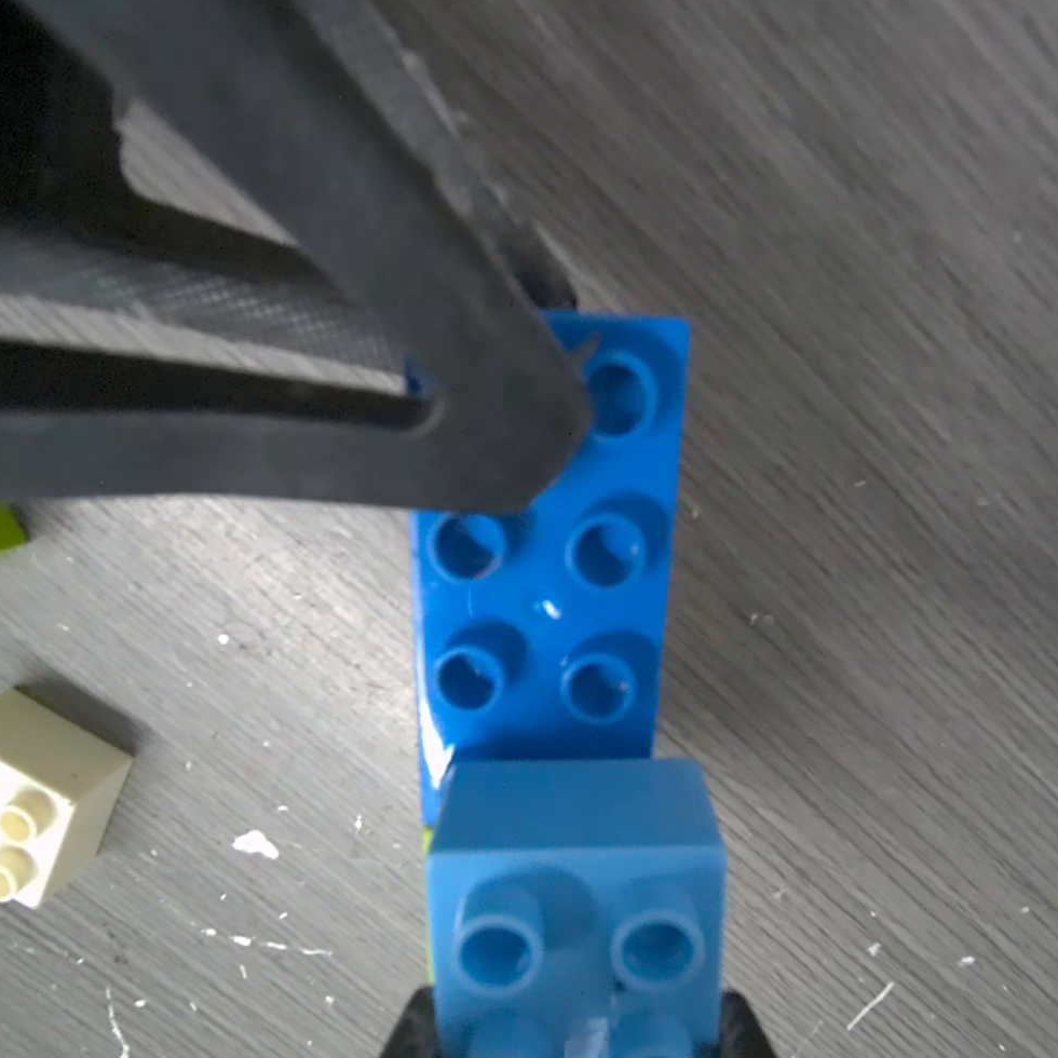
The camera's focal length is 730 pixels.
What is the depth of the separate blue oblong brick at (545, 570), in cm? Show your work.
Physical size: about 2.8 cm
Edges: (415, 560), (669, 581)
Apparent size = sqrt((669 - 415)^2 + (581 - 560)^2) = 255 px
Depth = focal length * physical size / apparent size = 730 * 2.8 / 255 = 8.0 cm
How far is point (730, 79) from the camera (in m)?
0.121
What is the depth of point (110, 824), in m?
0.176
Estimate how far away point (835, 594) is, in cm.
14.5
